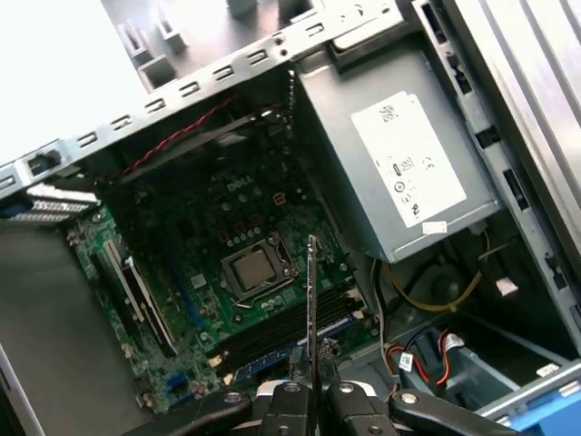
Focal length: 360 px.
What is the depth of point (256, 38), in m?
0.375
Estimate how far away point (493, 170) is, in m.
0.216
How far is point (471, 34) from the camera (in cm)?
21.0
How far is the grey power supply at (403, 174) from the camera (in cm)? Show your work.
Physical size ≈ 11.9 cm
Edge pixels: (353, 68), (434, 241)
Size in pixels = √((434 − 353)² + (241 − 68)²) = 191 px
Depth = focal length × physical size ÷ size in pixels = 360 × 11.9 ÷ 191 = 22.4 cm
